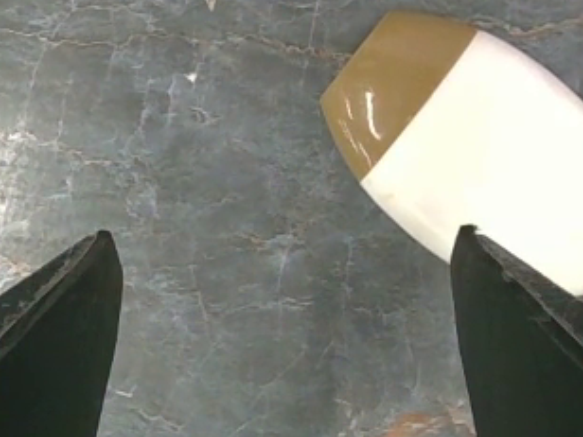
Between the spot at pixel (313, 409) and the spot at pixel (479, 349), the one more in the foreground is the spot at pixel (479, 349).
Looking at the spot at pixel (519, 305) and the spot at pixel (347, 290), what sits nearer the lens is the spot at pixel (519, 305).
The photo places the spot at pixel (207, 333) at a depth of 25 centimetres.
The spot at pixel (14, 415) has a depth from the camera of 9 centimetres.
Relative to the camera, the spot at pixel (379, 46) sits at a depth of 23 centimetres.
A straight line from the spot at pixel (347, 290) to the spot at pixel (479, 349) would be 12 centimetres long.
